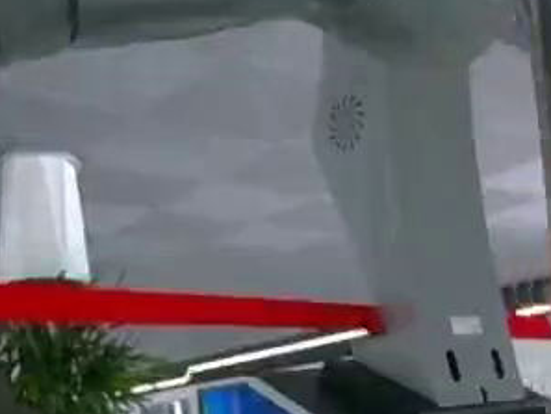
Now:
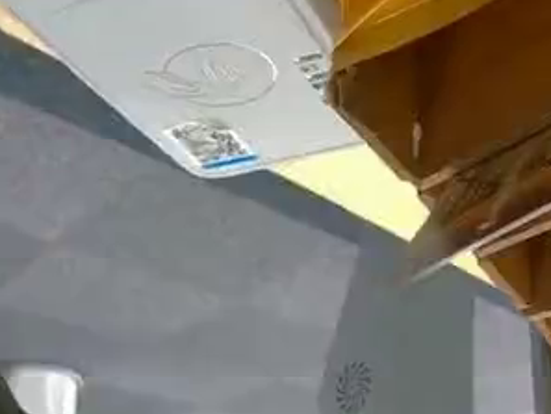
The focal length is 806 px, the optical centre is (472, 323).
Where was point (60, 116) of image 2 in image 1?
out of view
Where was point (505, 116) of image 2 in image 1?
out of view
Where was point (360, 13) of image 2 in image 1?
out of view
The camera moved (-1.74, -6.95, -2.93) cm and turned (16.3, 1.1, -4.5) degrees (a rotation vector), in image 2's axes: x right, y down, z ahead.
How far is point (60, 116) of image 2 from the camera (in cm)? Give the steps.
In image 1: out of view, so can't triangulate
Estimated depth ≈ 148.5 cm
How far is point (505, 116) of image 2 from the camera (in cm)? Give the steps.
In image 1: out of view, so can't triangulate
Estimated depth ≈ 17.9 cm
